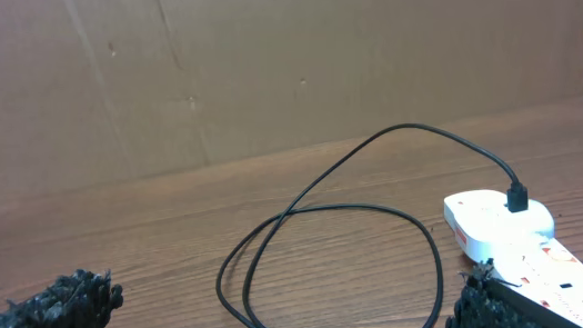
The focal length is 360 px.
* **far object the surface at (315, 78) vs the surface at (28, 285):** The surface at (315, 78).
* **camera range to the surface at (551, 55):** 58.4 centimeters.
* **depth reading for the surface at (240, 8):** 55.1 centimeters.
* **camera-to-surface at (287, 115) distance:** 62.4 centimeters.
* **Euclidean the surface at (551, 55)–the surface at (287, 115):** 44.3 centimeters.
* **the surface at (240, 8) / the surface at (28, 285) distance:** 47.3 centimeters.
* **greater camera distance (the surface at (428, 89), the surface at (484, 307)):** The surface at (428, 89).
